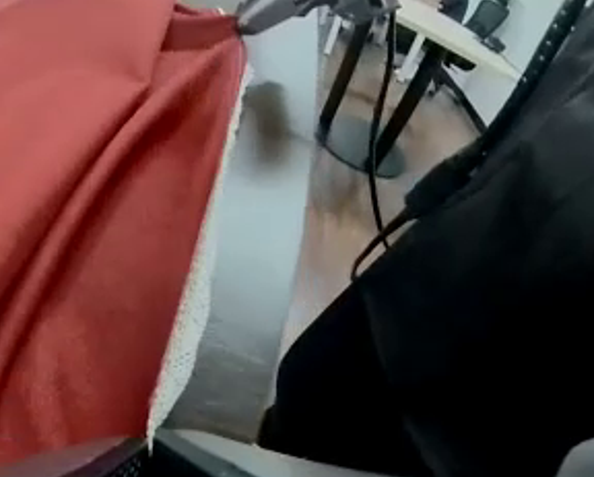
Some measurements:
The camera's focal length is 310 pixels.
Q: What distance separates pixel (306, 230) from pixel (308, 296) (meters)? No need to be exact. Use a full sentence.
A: Pixel (306, 230) and pixel (308, 296) sit about 0.3 meters from each other.
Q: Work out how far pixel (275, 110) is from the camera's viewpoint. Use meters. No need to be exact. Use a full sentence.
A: Relative to the camera, pixel (275, 110) sits at a depth of 0.3 meters.
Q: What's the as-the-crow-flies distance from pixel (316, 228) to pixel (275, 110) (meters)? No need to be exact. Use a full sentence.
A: The segment joining pixel (316, 228) and pixel (275, 110) has a length of 1.1 meters.
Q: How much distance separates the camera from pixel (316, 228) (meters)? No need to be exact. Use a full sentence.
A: The camera's distance to pixel (316, 228) comes out to 1.4 meters.
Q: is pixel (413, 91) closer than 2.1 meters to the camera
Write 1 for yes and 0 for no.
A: 1
